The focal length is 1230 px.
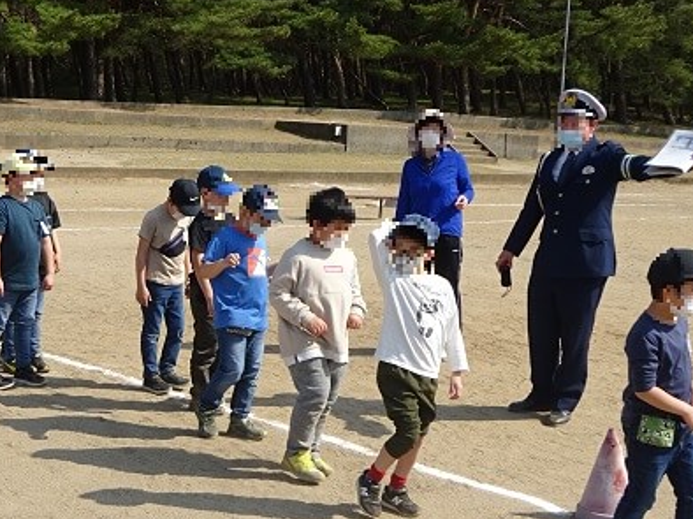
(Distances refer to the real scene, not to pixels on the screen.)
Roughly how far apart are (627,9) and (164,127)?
937 inches

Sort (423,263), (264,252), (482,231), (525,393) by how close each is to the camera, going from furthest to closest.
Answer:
(482,231) → (525,393) → (264,252) → (423,263)

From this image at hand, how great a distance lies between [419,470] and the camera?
23.6ft

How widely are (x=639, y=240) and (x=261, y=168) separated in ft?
38.3

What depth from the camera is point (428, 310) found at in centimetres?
612

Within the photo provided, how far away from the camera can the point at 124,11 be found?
4326cm

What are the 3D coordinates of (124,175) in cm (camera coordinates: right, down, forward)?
(-481, -183, 2646)

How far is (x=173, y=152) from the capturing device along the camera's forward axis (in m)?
32.8

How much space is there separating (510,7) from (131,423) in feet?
157

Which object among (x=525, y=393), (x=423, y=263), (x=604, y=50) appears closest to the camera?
(x=423, y=263)

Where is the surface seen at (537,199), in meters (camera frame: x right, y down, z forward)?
(1.37, -0.43, 8.97)

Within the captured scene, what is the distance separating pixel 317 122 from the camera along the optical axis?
1626 inches

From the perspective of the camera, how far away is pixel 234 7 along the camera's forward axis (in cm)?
4126

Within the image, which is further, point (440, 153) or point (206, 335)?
point (440, 153)

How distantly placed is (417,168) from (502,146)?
111ft

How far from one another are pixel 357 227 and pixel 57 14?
63.9ft

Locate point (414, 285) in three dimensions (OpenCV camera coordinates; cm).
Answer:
(33, 13, 616)

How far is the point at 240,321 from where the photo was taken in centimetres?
727

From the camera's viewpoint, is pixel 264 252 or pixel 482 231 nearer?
pixel 264 252

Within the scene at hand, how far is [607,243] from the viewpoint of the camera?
857 cm

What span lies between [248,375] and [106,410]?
45.9 inches

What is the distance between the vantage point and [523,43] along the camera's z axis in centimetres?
4936

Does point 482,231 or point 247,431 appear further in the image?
point 482,231
